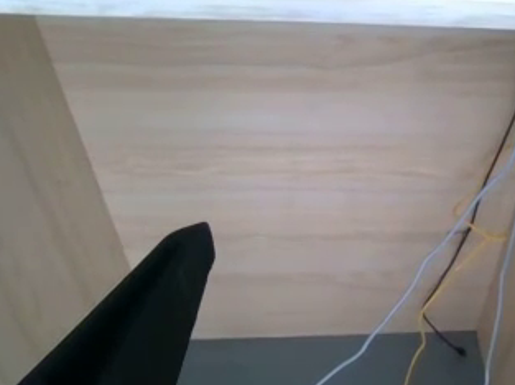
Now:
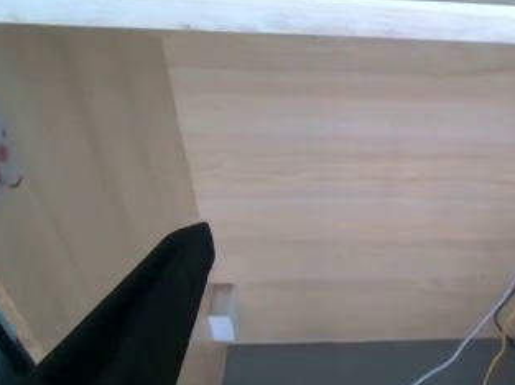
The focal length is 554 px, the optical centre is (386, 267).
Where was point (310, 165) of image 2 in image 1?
[211, 158]
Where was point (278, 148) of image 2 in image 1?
[177, 142]
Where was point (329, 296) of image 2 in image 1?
[253, 290]
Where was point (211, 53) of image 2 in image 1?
[93, 47]
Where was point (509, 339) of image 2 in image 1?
[438, 333]
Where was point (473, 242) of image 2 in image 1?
[388, 235]
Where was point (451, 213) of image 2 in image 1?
[362, 205]
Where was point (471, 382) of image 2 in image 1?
[399, 376]
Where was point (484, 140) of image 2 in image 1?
[383, 132]
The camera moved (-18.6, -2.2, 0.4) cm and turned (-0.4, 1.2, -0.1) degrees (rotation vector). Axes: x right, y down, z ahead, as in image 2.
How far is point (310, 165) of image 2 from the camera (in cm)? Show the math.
Same point in image 1: (211, 158)
Lens distortion: small
Corrected for the turn = (211, 158) rotated by (0.4, -1.2, 0.1) degrees = (198, 153)
Shift in x = 198 - 310 = -112 px
Pixels from centre = 198 - 386 = -188 px
Depth = (focal length × move right - pixels from centre × move ahead) / shift = (554 × (-18.6) - (-188) × 0.4) / (-112) = (-10304.4 - (-75.2)) / (-112) = -10229.2 / (-112) = 91.3 cm
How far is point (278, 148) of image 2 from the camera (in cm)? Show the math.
Same point in image 1: (177, 142)
Lens distortion: small
Corrected for the turn = (177, 142) rotated by (0.4, -1.2, 0.1) degrees = (164, 137)
Shift in x = 164 - 278 = -114 px
Pixels from centre = 164 - 386 = -222 px
Depth = (focal length × move right - pixels from centre × move ahead) / shift = (554 × (-18.6) - (-222) × 0.4) / (-114) = (-10304.4 - (-88.8)) / (-114) = -10215.6 / (-114) = 89.6 cm
